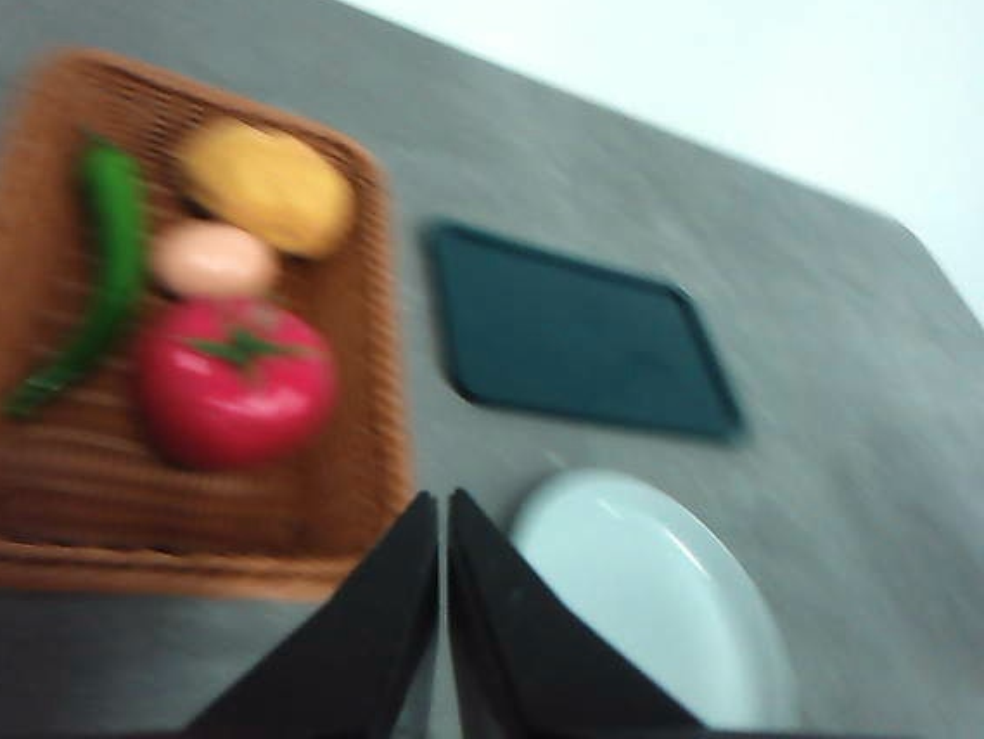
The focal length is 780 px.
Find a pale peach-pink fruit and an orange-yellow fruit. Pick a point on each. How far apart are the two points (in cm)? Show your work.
Pale peach-pink fruit: at (213, 258), depth ≈ 40.1 cm
Orange-yellow fruit: at (267, 187), depth ≈ 42.6 cm
Gap in the image plane ≈ 4.6 cm
Depth gap = 42.6 - 40.1 = 2.5 cm
Distance = √(gap in the image plane² + depth gap²) = √(4.6² + 2.5²) = 5.2 cm
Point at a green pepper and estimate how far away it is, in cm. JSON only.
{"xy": [102, 279], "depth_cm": 37.7}
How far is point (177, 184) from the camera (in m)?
0.466
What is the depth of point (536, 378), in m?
0.532
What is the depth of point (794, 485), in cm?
61.1
